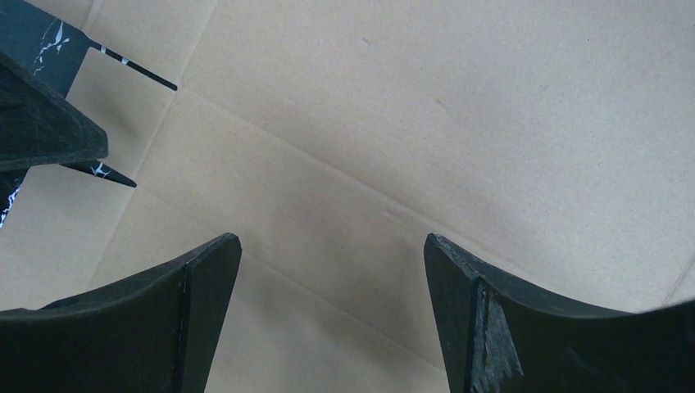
- hand lateral shift for the cardboard seen at (370, 124): 0.019 m to the right
- tool tip to the cardboard seen at (370, 124) along axis: 0.059 m
